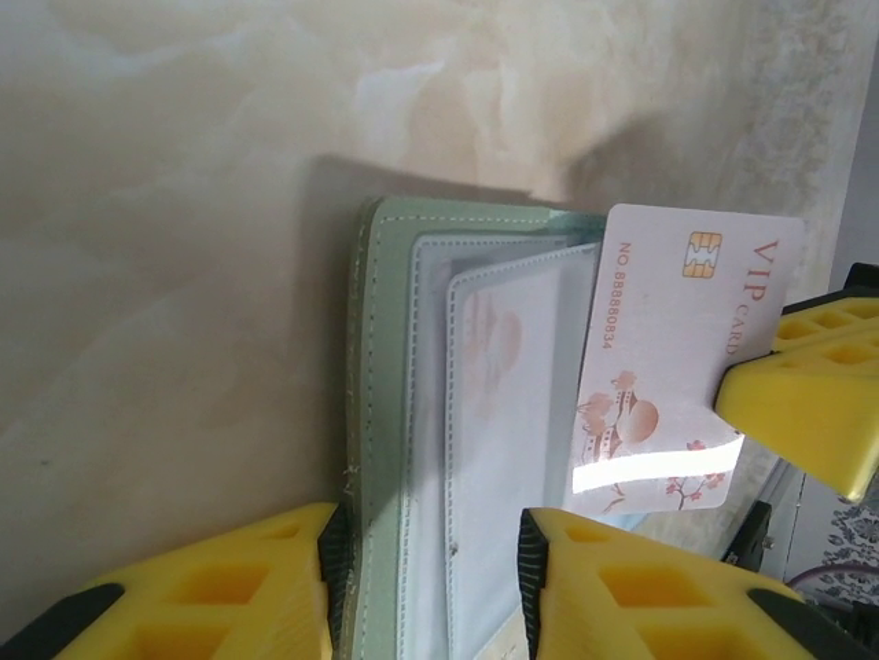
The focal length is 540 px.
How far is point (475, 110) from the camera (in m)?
0.107
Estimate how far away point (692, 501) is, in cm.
16.2
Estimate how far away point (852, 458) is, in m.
0.131
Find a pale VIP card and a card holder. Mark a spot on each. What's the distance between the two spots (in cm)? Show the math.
Pale VIP card: pixel (691, 288), depth ≈ 13.7 cm
Card holder: pixel (519, 312), depth ≈ 11.6 cm
Difference across the image ≈ 4.8 cm
Depth difference = 13.7 − 11.6 = 2.1 cm
Total distance = √(difference across the image² + depth difference²) = √(4.8² + 2.1²) = 5.2 cm
